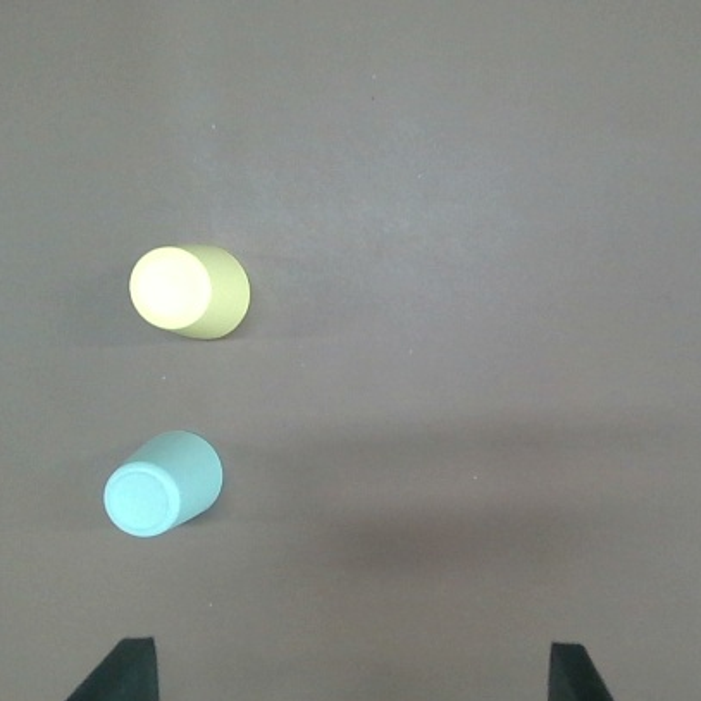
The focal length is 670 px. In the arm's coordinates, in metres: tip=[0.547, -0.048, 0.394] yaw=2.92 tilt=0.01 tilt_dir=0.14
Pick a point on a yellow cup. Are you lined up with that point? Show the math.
Yellow cup: at (190, 288)
Spot straight below the gripper: (390, 431)
Offset right in the picture ~ -0.135 m
Offset up in the picture ~ 0.113 m
Picture right, in the arm's axes = (cos(yaw), sin(yaw)) = (cos(2.92), sin(2.92)) = (-0.976, 0.220)
Picture up, in the arm's axes = (-sin(yaw), cos(yaw)) = (-0.220, -0.976)
Move = offset right * picture right + offset up * picture up = -0.135 * (-0.976, 0.220) + 0.113 * (-0.220, -0.976) = (0.107, -0.140) m
Goal = tip + move = (0.547, -0.048) + (0.107, -0.140) = (0.654, -0.188) m
Length of the move = sqrt(0.107**2 + (-0.140)**2) = 0.176 m
Lined up (within 0.02 m)? 0.176 >= 0.02, so no
